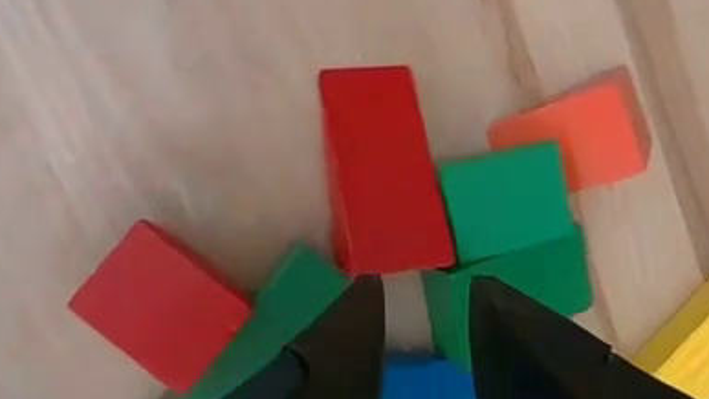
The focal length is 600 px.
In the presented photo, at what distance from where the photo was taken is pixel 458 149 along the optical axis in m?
0.193

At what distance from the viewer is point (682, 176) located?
214 millimetres

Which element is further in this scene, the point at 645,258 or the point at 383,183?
the point at 645,258

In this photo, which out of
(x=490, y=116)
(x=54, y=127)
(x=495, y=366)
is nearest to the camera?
(x=495, y=366)

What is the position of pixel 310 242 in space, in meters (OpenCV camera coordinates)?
(-0.013, 0.013, 0.182)

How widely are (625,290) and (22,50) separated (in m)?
0.206

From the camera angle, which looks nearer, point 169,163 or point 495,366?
point 495,366

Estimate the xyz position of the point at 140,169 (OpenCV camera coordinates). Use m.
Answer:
(-0.061, -0.008, 0.170)

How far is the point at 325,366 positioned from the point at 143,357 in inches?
3.85

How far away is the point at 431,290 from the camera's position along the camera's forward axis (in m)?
0.185

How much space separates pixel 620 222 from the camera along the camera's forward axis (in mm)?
208

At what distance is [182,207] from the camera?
173mm

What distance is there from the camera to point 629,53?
0.207m

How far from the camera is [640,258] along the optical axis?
0.211 m

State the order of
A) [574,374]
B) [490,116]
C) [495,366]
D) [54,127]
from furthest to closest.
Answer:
[490,116] > [54,127] > [495,366] > [574,374]

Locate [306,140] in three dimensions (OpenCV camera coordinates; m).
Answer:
(-0.014, -0.018, 0.182)

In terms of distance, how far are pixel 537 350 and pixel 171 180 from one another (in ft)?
0.414

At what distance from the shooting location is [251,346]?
16.3 cm

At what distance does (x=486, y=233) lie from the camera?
0.173 meters

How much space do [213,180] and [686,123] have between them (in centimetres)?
16.9

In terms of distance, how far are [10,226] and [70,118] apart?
33mm

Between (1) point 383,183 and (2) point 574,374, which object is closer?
(2) point 574,374

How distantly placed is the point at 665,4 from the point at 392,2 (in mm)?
103
